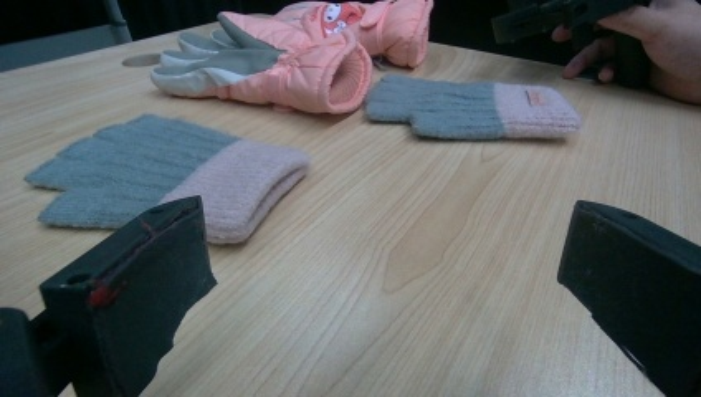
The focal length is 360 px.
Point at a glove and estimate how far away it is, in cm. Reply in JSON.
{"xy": [452, 111], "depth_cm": 27.9}
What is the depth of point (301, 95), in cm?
26.7
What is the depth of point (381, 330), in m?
0.142
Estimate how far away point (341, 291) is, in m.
0.157
